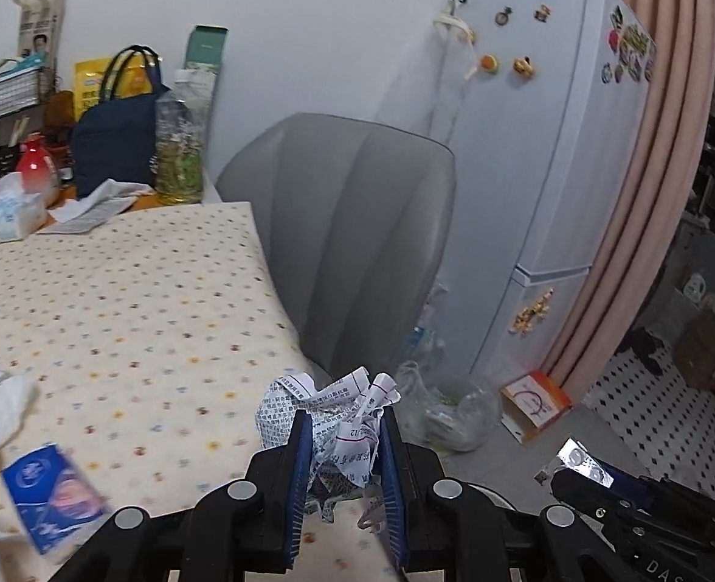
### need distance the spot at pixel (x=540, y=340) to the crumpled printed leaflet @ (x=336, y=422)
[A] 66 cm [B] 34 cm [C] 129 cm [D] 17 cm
C

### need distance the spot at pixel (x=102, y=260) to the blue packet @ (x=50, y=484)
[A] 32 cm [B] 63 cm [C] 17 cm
A

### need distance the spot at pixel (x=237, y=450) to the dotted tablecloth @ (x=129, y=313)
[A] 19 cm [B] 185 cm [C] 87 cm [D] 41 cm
A

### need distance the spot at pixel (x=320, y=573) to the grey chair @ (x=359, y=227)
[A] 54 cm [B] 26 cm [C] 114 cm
A

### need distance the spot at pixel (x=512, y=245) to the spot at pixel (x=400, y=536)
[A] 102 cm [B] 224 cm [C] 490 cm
A

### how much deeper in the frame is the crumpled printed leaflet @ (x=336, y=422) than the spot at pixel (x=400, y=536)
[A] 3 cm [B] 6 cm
B

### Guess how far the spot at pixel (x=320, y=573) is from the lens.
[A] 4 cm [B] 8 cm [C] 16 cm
C

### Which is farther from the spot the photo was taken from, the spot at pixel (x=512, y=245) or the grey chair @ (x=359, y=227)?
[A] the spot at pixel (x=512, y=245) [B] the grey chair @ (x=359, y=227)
A

